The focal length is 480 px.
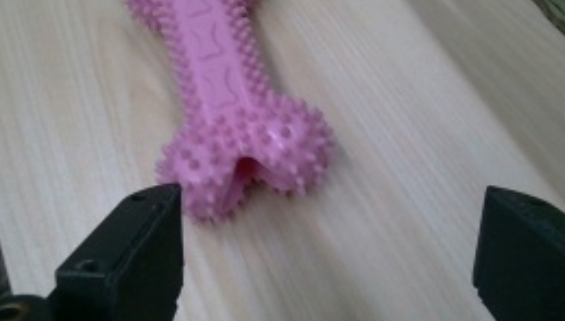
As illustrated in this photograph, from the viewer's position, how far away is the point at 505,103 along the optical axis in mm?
174

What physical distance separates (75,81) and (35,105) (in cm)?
1.9

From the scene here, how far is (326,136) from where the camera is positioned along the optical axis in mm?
151

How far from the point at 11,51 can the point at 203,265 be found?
136 mm

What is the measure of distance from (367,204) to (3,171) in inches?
5.57

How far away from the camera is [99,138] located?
18.7cm

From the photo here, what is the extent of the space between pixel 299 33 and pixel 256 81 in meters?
0.049

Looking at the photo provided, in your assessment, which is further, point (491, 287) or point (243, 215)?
point (243, 215)

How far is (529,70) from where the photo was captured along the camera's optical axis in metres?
0.178

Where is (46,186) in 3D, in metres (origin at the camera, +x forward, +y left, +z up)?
(0.181, 0.090, -0.010)

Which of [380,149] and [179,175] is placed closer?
[179,175]

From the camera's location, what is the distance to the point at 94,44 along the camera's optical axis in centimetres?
20.8

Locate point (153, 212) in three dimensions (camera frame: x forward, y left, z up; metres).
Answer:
(0.084, 0.023, -0.009)

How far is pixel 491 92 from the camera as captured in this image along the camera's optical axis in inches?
6.93

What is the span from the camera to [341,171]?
0.556 ft

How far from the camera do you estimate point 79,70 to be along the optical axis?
0.203 meters

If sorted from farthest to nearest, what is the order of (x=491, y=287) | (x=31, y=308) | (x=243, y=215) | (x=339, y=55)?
(x=339, y=55) → (x=243, y=215) → (x=491, y=287) → (x=31, y=308)

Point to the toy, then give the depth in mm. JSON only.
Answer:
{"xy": [227, 79], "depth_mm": 158}
